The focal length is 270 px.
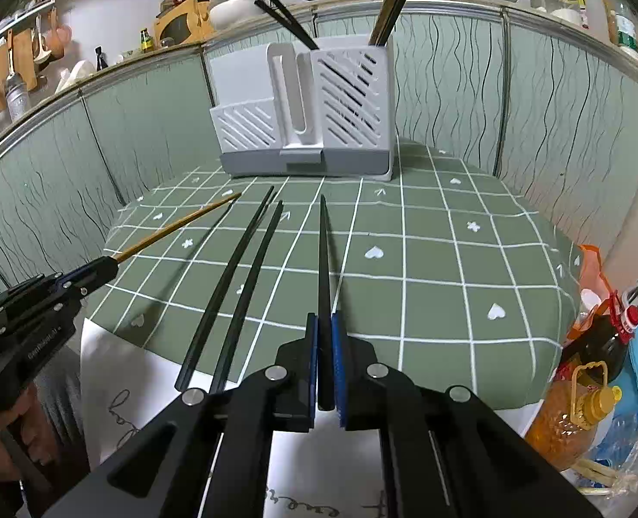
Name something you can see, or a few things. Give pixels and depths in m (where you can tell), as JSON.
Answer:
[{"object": "black chopstick", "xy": [323, 258]}, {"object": "green checked tablecloth", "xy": [446, 293], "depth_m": 0.180}]

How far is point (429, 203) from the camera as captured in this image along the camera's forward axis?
26.4 centimetres

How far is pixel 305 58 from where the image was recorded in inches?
9.01

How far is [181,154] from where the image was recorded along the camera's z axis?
0.761m

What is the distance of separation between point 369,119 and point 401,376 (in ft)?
0.877

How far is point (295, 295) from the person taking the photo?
19.7cm

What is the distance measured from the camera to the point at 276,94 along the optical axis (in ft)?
0.891

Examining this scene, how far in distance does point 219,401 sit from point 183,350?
4.93 inches

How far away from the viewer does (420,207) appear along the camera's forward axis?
25.9cm

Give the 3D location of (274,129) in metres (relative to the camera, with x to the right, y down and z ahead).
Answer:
(-0.056, -0.162, 0.301)

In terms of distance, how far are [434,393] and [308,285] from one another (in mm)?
139

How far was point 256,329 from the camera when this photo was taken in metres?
0.179

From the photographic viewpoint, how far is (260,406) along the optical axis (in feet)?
0.210

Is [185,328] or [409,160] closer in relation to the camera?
[185,328]

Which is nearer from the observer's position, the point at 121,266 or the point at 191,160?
the point at 121,266

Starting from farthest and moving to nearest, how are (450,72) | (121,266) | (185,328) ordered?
(450,72) → (121,266) → (185,328)

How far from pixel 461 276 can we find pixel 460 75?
502mm

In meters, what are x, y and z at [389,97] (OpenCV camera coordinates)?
(0.075, -0.172, 0.237)
